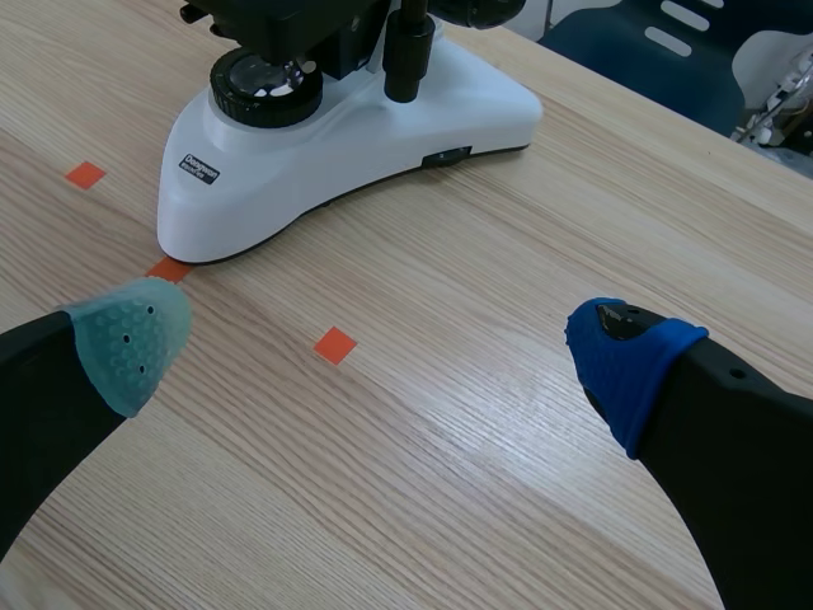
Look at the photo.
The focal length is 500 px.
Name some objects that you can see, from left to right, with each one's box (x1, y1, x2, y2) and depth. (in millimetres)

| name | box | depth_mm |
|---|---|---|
| orange square sticker | [66, 161, 105, 189] | 343 |
| orange square sticker | [145, 257, 193, 283] | 315 |
| white microscope | [158, 0, 542, 264] | 296 |
| orange square sticker | [315, 327, 357, 365] | 306 |
| dark blue plastic chair | [539, 0, 813, 136] | 1006 |

